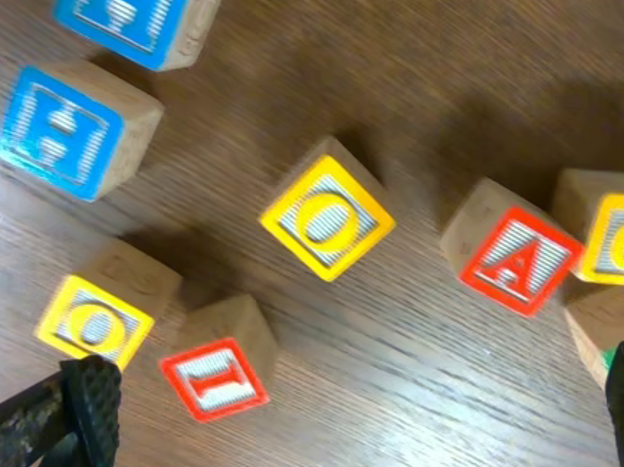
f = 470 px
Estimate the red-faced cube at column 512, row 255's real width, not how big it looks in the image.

Looks like 4.1 centimeters.

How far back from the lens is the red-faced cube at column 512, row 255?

That's 14.5 centimeters.

